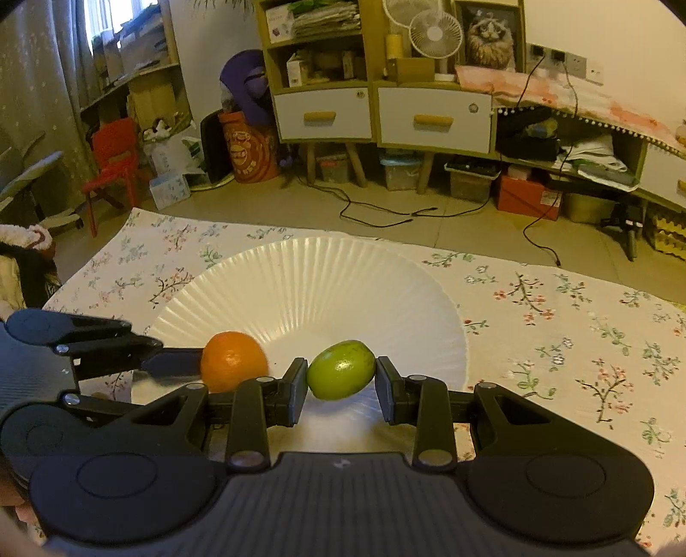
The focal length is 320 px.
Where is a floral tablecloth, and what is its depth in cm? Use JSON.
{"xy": [558, 321], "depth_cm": 20.8}
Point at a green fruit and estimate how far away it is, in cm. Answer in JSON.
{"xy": [341, 369], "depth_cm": 13.4}
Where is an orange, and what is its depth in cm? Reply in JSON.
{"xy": [234, 360], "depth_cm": 16.5}
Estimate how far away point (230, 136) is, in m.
1.21
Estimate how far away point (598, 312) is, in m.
0.21
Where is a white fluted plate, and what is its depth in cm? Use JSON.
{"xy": [343, 279], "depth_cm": 24.1}
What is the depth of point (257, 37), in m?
1.06
